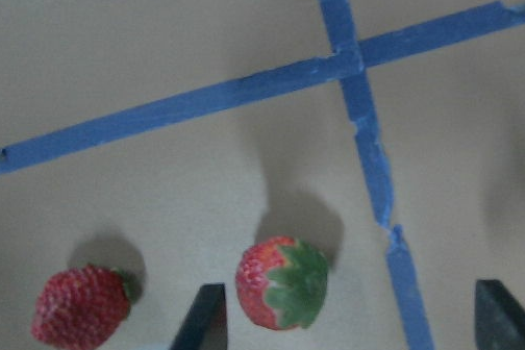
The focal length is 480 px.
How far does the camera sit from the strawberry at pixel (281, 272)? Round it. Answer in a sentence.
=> Measured from the camera, the strawberry at pixel (281, 272) is 16 cm away.
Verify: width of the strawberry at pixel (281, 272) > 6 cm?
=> nope
